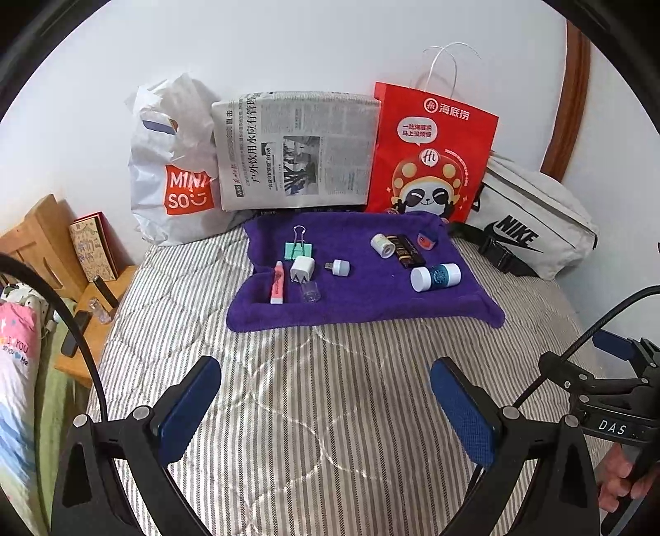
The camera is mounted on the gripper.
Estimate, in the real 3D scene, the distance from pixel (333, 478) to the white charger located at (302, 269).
26.2 cm.
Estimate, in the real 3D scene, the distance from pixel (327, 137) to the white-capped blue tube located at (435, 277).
27.7 cm.
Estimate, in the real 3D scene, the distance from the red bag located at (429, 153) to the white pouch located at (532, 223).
25.4 cm.
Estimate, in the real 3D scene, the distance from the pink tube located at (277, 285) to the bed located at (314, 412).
17.5 cm.
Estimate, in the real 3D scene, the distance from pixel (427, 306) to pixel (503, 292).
20.2 cm.
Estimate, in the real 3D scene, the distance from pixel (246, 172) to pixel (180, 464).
39.8 cm.
